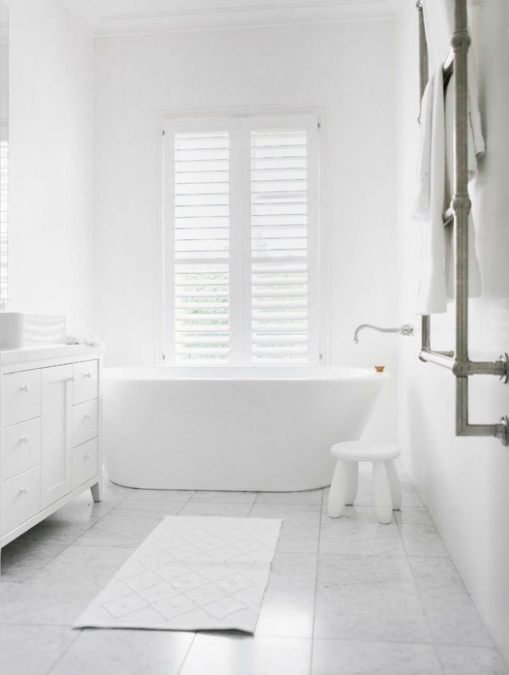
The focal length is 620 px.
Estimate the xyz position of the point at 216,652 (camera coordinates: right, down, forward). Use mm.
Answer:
(-98, 817, 1604)

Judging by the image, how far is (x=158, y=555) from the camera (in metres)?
2.27

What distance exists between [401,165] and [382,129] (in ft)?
1.22

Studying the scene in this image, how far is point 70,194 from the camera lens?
383cm

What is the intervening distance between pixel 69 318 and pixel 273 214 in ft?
4.76

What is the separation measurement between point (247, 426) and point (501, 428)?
1.76 m

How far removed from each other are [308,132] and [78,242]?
1.64m

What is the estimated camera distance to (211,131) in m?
4.05

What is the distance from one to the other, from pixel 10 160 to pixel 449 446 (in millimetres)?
2487

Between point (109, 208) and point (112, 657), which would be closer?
point (112, 657)

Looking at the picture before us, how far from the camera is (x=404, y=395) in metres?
3.67

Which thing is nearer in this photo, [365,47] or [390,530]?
[390,530]

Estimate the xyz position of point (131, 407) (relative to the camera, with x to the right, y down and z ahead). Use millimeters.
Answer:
(-630, 357, 3164)

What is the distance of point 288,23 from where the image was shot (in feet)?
13.1

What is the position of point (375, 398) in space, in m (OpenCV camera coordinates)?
(0.64, 0.32, 3.25)

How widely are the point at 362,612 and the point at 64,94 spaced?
11.0 ft

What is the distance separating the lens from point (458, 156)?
156 cm

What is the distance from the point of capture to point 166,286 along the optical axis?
4.10m

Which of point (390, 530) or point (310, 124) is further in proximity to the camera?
point (310, 124)

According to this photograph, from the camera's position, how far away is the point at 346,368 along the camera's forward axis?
3775 millimetres

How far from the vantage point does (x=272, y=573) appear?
2.11 meters

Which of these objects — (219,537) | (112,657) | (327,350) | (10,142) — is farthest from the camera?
(327,350)

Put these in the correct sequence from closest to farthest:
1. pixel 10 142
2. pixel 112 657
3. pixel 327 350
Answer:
pixel 112 657 < pixel 10 142 < pixel 327 350
